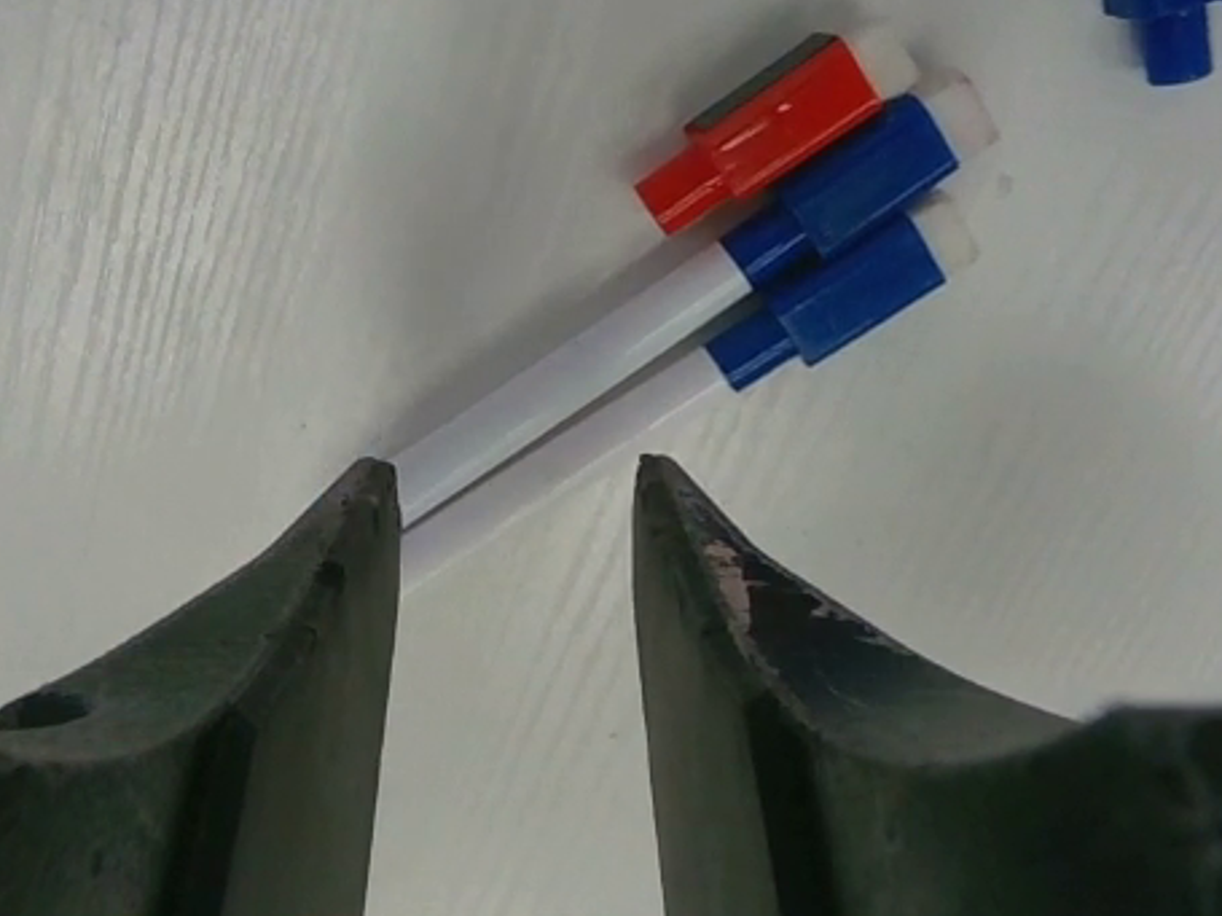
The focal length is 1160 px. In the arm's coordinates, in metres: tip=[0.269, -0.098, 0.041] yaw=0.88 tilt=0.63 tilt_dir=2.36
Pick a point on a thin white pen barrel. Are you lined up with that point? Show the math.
Thin white pen barrel: pixel (592, 361)
Where the gripper would land if lowered straight down: (501, 403)
Gap right in the image ≈ 0.014 m
Gap up in the image ≈ 0.006 m
Image right, in the arm's axes = (cos(yaw), sin(yaw)) = (cos(0.88), sin(0.88)) = (0.637, 0.771)
Image up, in the arm's axes = (-sin(yaw), cos(yaw)) = (-0.771, 0.637)
Move = gap right · image right + gap up · image up = 0.014 · (0.637, 0.771) + 0.006 · (-0.771, 0.637) = (0.004, 0.015) m
Target = tip + move = (0.269, -0.098) + (0.004, 0.015) = (0.273, -0.083) m
Length of the move = √(0.004² + 0.015²) = 0.016 m
Lined up (within 0.02 m)? 0.016 < 0.02, so yes
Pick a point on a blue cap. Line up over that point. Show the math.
Blue cap: pixel (855, 291)
Where the gripper would land if lowered straight down: (501, 403)
Gap right in the image ≈ 0.052 m
Gap up in the image ≈ 0.019 m
Image right, in the arm's axes = (cos(yaw), sin(yaw)) = (cos(0.88), sin(0.88)) = (0.637, 0.771)
Image up, in the arm's axes = (-sin(yaw), cos(yaw)) = (-0.771, 0.637)
Move = gap right · image right + gap up · image up = 0.052 · (0.637, 0.771) + 0.019 · (-0.771, 0.637) = (0.018, 0.052) m
Target = tip + move = (0.269, -0.098) + (0.018, 0.052) = (0.287, -0.046) m
Length of the move = √(0.018² + 0.052²) = 0.055 m
Lined up before the move (within 0.02 m)? 0.055 ≥ 0.02, so no
